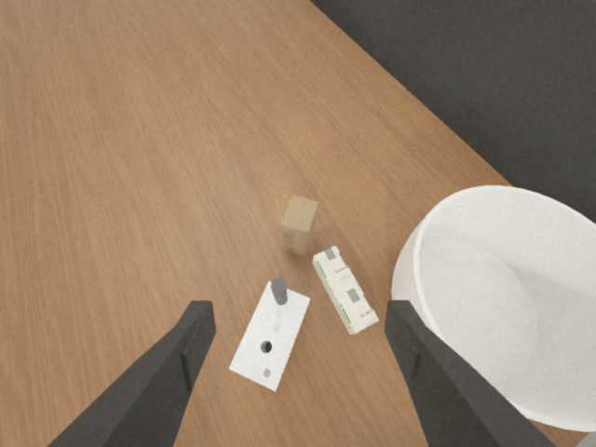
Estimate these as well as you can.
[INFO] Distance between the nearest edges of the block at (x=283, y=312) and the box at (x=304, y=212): 5.7 centimetres
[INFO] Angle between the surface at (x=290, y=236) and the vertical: 0 degrees
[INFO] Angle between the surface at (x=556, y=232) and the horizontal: 86 degrees
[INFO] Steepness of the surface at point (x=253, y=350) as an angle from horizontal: 0 degrees
